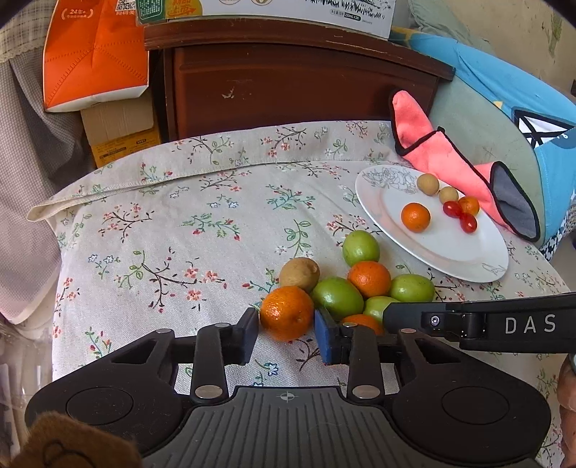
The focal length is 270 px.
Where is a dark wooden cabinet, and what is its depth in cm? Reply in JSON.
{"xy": [288, 79], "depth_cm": 28.7}
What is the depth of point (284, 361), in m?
0.156
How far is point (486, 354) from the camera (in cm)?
16.0
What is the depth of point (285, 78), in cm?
28.5
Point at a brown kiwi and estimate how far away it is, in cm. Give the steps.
Position in the image: (299, 274)
Opposite edges: (281, 269), (319, 278)
Size in the image = √((319 − 281)² + (278 − 269)²) = 39 px
Physical size ≈ 2.6 cm
Depth = focal length × physical size ÷ size in the image = 270 × 2.6 ÷ 39 = 18.0 cm
